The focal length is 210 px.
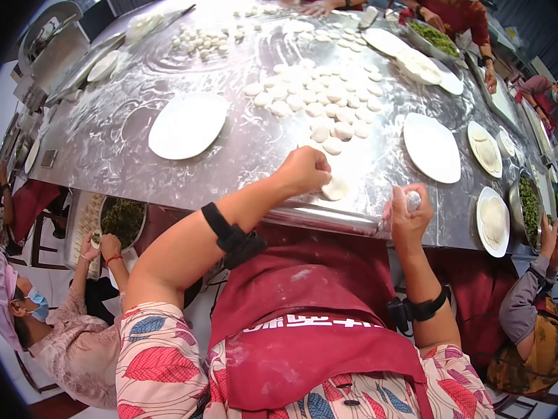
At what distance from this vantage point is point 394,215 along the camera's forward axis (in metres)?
0.28

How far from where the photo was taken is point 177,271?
0.755 feet

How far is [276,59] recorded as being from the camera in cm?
47.2

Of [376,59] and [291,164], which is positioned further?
[376,59]

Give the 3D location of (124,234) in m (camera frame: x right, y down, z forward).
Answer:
(-0.579, 0.087, 0.639)

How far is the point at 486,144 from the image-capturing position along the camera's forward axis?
38.8 cm

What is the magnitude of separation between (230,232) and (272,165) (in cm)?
18.4

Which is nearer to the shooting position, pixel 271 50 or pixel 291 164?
pixel 291 164

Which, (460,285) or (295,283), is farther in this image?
(460,285)

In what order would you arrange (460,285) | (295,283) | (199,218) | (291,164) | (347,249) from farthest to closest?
(460,285)
(347,249)
(295,283)
(291,164)
(199,218)

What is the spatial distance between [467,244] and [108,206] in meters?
1.17

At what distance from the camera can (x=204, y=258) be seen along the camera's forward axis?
0.827ft

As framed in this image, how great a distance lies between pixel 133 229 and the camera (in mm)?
645

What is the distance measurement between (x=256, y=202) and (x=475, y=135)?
26.64 inches

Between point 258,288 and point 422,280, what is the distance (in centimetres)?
28.6

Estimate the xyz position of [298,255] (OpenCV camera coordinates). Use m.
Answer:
(0.038, 0.090, 0.413)

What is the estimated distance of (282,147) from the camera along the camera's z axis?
410 mm

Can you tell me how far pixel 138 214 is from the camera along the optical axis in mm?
640

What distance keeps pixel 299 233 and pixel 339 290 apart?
144mm

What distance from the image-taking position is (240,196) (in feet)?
0.86

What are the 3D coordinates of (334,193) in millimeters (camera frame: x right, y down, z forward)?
(100, -30, 380)

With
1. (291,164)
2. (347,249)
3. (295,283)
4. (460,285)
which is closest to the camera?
(291,164)

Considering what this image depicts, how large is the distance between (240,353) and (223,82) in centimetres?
55.2
